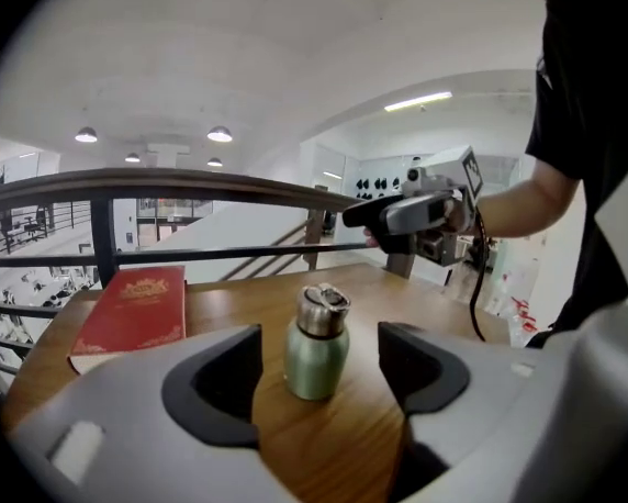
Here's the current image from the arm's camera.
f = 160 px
### I'd like the distance from the camera to point (373, 196). In m, please. A rough figure will do.
3.3 metres.

### Point (405, 152) is it farther from camera than point (180, 297)?
Yes.

### How much farther into the scene does point (443, 112) lie than point (271, 390) (m)? A rough figure will do.
1.7 metres.

### If I'm looking through this camera, how far away is point (374, 189) (m)? A rough figure will do.
3.3 metres.

### Point (266, 200) — depth (m)? A rough figure will do.
0.5 metres.

### How far is point (443, 112) from point (266, 200) (m)? A rough figure will do.
3.6 metres.

